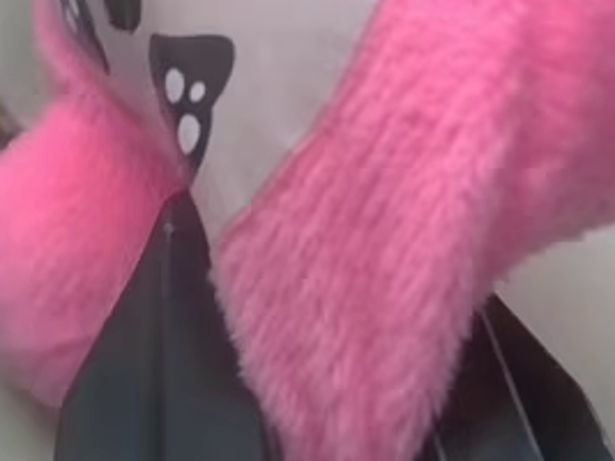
Between point 81,95 and point 213,111, the more distant from the lens is point 81,95.
Between point 388,86 and point 107,160, the distance is 4.9 cm.
The 3D distance between point 81,95 and point 213,111 comes to 3.9 cm.
